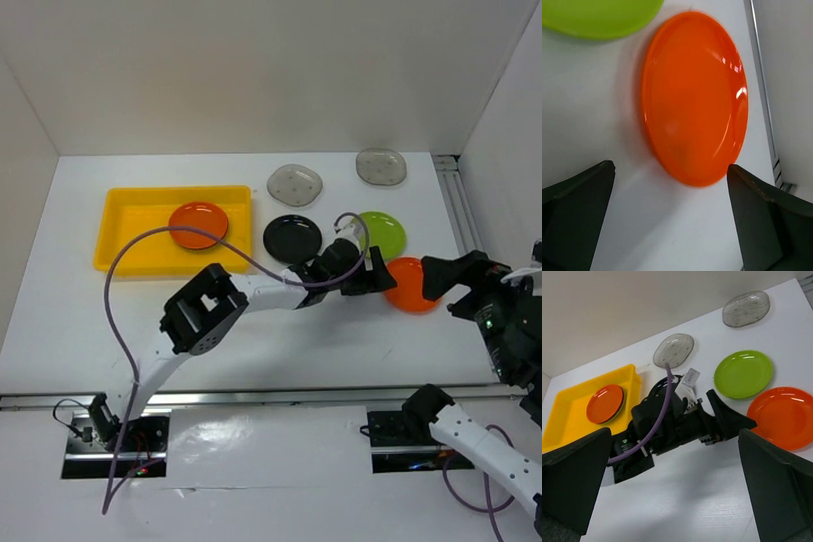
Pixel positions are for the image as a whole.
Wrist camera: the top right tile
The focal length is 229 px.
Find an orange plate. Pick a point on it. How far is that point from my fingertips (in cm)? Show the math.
Where the fingertips would meet: at (668, 167), depth ≈ 14.9 cm
Orange plate: at (692, 95), depth ≈ 20.8 cm
Forward = object depth - fingertip depth = 20.8 - 14.9 = 5.9 cm
Right of the fingertips ≈ 2.0 cm
Down from the fingertips ≈ -5.8 cm
Distance = √(forward² + right² + down²) = √(5.9² + 2.0² + (-5.8)²) = 8.5 cm
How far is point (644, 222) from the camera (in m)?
0.177
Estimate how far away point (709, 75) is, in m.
0.224
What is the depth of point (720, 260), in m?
0.265
